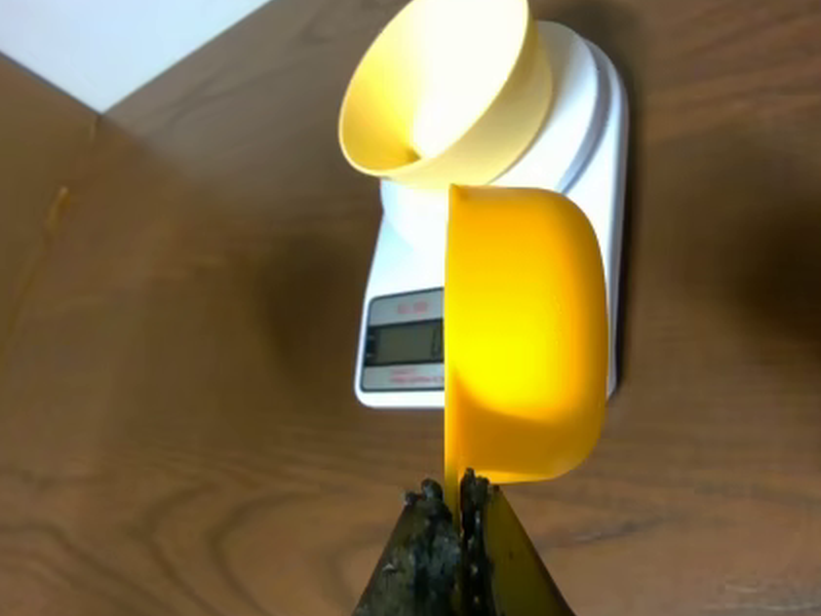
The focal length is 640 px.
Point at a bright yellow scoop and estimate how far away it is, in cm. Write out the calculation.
Pixel: (525, 273)
Endpoints: (526, 190), (526, 480)
Span in the image = 480 − 190 = 290 px
Real span ≈ 5.0 cm
Distance = focal length × real span ÷ span in the image = 640 × 5.0 ÷ 290 = 11.0 cm
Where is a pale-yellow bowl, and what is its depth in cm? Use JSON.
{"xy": [451, 84], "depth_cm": 35.5}
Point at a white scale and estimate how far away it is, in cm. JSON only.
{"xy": [572, 162], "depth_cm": 29.9}
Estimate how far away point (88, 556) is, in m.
0.495
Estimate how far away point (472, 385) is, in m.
0.096
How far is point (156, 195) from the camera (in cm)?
69.6
